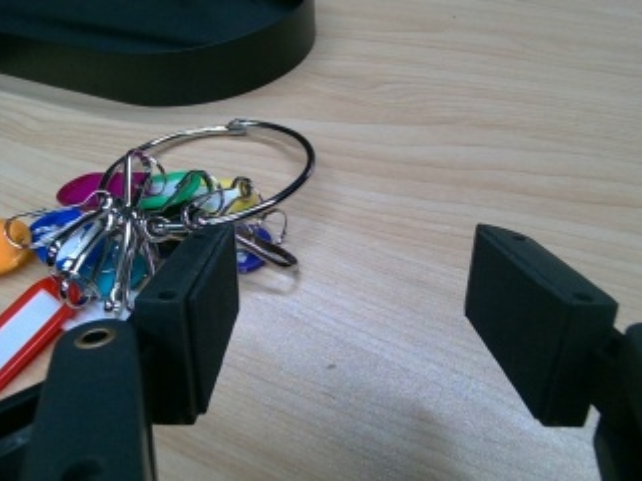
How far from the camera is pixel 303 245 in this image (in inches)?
6.54

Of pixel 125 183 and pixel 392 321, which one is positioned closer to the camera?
pixel 392 321

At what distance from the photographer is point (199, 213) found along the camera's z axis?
0.488ft

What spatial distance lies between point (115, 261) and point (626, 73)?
268 millimetres

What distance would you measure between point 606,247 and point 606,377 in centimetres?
11.2

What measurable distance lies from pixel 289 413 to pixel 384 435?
1.08 inches

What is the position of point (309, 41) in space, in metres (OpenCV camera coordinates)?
(-0.007, -0.118, 0.257)

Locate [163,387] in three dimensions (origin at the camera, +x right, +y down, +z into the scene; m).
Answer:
(-0.026, 0.024, 0.071)

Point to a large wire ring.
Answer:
(289, 151)

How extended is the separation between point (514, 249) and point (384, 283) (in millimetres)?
70

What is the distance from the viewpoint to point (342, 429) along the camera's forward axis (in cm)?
12.3

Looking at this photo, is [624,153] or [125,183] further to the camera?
[624,153]

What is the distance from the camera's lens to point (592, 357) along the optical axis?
69 mm

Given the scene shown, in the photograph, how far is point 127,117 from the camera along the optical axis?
0.227 metres

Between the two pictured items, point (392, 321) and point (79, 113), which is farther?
point (79, 113)

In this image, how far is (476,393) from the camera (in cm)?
12.7

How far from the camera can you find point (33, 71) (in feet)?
0.812

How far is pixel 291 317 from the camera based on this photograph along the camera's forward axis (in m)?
0.146
